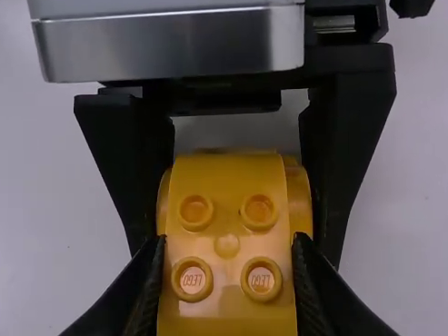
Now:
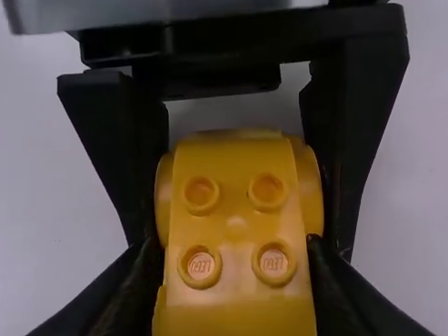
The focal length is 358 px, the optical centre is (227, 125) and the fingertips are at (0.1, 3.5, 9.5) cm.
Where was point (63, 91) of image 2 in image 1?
[78, 109]
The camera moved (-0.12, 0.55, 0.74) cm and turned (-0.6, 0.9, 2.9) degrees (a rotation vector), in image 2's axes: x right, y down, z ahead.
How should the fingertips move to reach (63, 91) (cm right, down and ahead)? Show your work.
Match in image 1: (78, 109)
Lens distortion: small
Corrected for the turn = (78, 109) rotated by (0.6, -0.9, -2.9) degrees = (71, 113)
Shift in y = 113 - 91 = 22 px
Pixels from centre = 113 - 125 = -12 px
Depth = (focal length · move down - pixels from centre · move ahead) / shift = (358 · 0.55 - (-12) · 0.74) / 22 = (196.9 - (-8.88)) / 22 = 205.78 / 22 = 9.4 cm
Right of the camera = (x - centre x) · depth / focal length = (63 - 227) · 9.4 / 358 = -4.3 cm
Down from the camera = (y - centre y) · depth / focal length = (91 - 125) · 9.4 / 358 = -0.9 cm
Offset = (right, down, depth) - fingertips = (-4.3, -0.9, 9.4) - (0.1, 3.5, 9.5) = (-4.4, -4.4, -0.1) cm
Between the fingers? no
